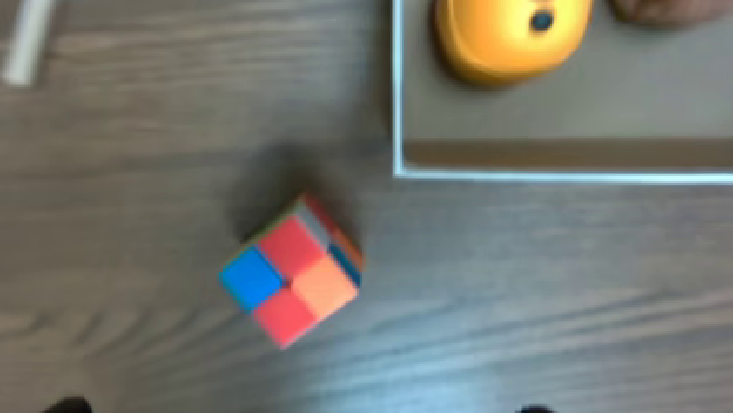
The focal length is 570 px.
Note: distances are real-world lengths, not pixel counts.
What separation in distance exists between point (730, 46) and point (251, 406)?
316 millimetres

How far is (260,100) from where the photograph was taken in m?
0.30

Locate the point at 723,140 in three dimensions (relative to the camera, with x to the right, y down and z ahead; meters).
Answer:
(0.171, -0.032, 0.292)

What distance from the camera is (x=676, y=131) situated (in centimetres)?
29.3

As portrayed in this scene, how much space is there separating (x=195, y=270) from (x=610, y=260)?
0.23m

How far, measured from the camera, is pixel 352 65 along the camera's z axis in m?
0.29

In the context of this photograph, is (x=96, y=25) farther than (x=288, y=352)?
No

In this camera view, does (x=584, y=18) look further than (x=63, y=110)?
No

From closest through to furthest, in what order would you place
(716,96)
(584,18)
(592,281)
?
(584,18), (716,96), (592,281)

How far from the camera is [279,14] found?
289mm

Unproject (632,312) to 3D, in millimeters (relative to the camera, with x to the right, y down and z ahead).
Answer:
(142, 57, 316)

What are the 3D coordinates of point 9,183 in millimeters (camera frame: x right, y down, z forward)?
(-211, -14, 314)

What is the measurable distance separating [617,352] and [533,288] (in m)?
0.06

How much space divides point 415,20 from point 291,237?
0.12 meters

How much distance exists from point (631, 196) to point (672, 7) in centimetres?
9.3

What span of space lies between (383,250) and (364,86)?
0.09 m

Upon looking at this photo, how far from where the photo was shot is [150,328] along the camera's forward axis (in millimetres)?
330

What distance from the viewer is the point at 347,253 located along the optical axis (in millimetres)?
291

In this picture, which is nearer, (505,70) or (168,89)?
(505,70)

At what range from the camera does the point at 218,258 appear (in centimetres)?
31.9

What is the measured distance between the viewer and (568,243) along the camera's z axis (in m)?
0.31

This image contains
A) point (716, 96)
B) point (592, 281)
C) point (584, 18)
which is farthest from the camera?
point (592, 281)

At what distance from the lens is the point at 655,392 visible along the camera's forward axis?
12.80 inches
